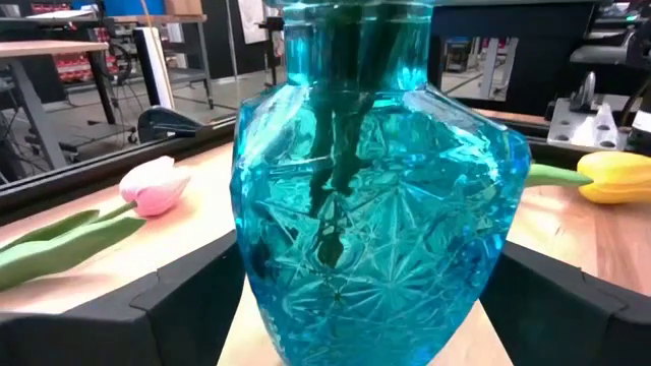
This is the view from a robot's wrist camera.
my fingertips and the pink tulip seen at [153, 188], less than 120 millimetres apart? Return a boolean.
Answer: False
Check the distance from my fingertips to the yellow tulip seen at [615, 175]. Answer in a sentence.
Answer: The gap between the jaw tips and the yellow tulip seen at [615, 175] is about 204 millimetres.
